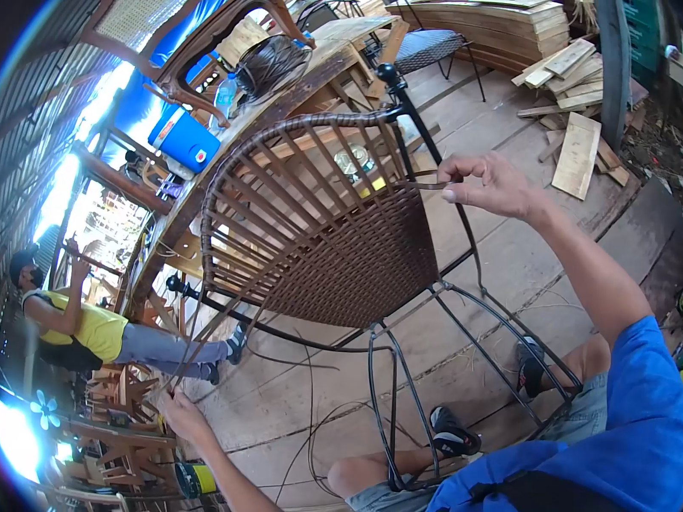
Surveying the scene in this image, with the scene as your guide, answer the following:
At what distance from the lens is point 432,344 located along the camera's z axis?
89.9 centimetres

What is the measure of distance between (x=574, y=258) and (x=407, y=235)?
10.07 inches

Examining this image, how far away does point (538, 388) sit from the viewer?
52.6 centimetres

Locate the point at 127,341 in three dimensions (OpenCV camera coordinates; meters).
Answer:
(-1.100, 0.414, 0.945)

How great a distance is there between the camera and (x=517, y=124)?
3.296 feet

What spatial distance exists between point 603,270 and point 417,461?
2.200ft

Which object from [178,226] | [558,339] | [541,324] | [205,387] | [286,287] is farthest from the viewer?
[205,387]

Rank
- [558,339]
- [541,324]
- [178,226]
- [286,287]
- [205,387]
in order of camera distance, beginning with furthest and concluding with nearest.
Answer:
[205,387], [178,226], [541,324], [558,339], [286,287]

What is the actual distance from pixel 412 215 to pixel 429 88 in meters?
1.58

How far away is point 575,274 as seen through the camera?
21.4cm

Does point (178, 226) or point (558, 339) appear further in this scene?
point (178, 226)

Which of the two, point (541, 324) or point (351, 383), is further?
point (351, 383)

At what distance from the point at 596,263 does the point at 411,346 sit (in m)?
0.82

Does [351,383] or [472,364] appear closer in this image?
[472,364]

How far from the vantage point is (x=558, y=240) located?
0.693ft

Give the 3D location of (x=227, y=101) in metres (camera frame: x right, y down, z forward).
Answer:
(-0.471, -0.622, 0.853)

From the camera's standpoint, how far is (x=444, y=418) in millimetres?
707

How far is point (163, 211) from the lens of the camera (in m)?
0.94

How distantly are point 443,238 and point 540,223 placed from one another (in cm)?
82.4

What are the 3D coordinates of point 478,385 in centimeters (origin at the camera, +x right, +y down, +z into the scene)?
(47.1, 45.1, 73.9)

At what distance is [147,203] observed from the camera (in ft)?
2.93

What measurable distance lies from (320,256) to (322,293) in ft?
0.26

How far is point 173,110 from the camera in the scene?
659 millimetres
